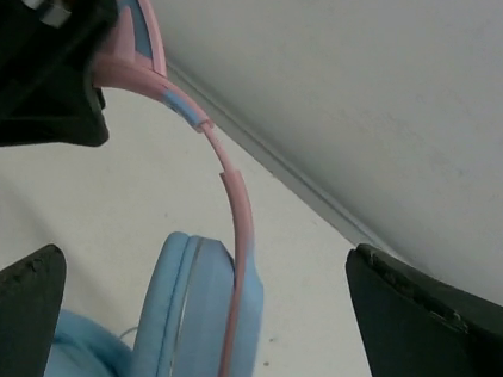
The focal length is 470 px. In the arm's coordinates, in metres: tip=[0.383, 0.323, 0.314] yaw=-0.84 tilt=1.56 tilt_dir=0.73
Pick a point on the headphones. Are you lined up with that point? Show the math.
Headphones: at (206, 335)
Going straight down, the gripper lands at: (168, 341)
Error right in the image ~ 0.017 m
Error up in the image ~ 0.004 m
Image right, in the arm's axes = (cos(yaw), sin(yaw)) = (cos(-0.84), sin(-0.84)) = (0.667, -0.745)
Image up, in the arm's axes = (-sin(yaw), cos(yaw)) = (0.745, 0.667)
Move = error right * image right + error up * image up = 0.017 * (0.667, -0.745) + 0.004 * (0.745, 0.667) = (0.014, -0.010) m
Target = tip + move = (0.383, 0.323) + (0.014, -0.010) = (0.397, 0.313) m
Distance to move = sqrt(0.014**2 + (-0.010)**2) = 0.017 m
Lined up (within 0.02 m)? 0.017 < 0.02, so yes
